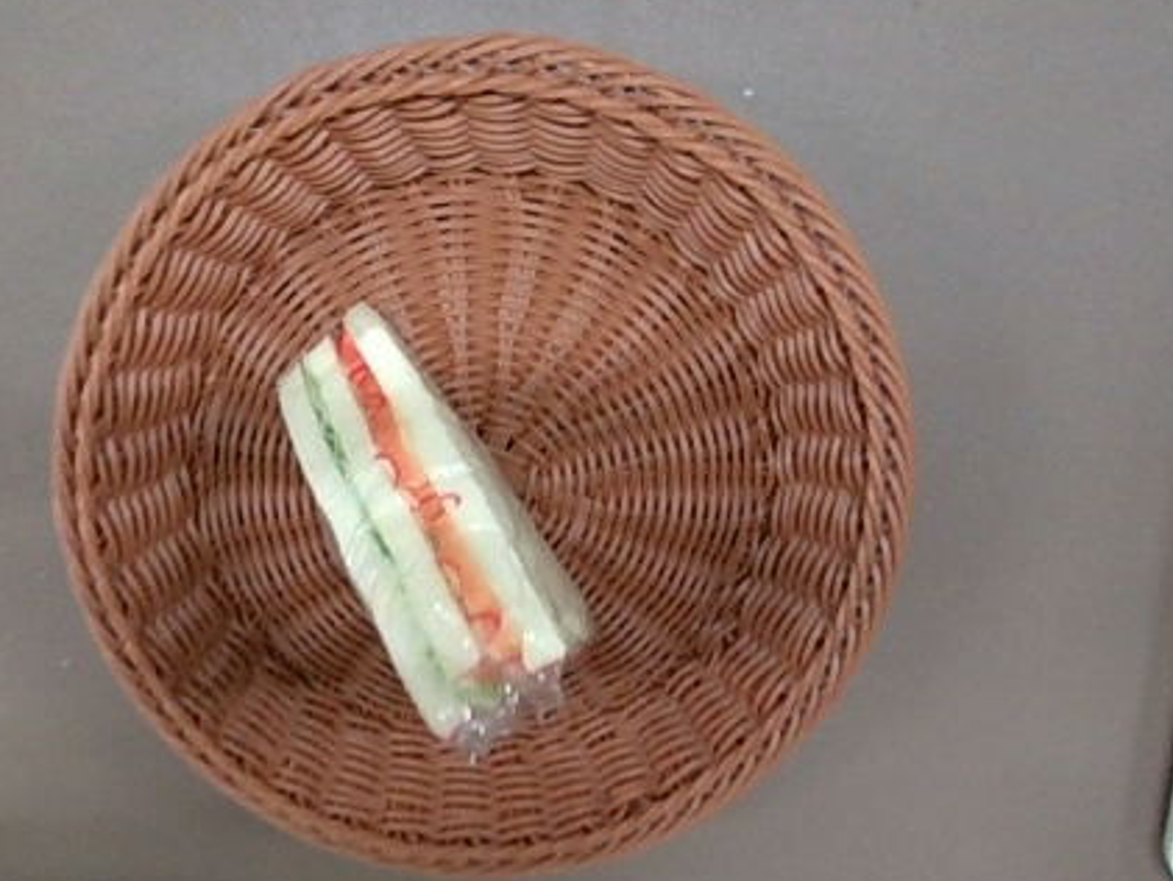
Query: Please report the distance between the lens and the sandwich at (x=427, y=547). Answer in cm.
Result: 32.6cm
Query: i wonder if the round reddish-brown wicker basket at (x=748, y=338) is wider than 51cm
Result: No
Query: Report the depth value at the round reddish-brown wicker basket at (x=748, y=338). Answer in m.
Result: 0.387m
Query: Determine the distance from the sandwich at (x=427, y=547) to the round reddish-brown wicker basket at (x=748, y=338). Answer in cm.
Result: 15.0cm
